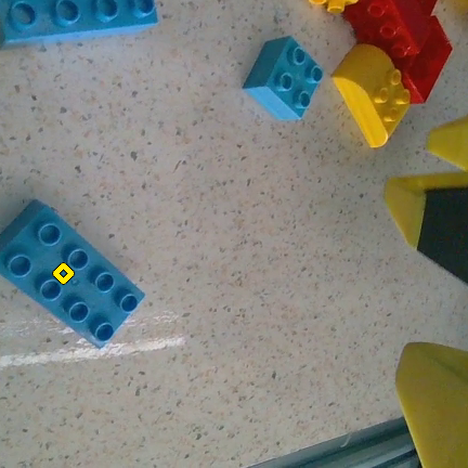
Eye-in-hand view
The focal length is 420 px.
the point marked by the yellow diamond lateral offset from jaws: 2.1 inches left
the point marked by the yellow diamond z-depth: 6.9 inches
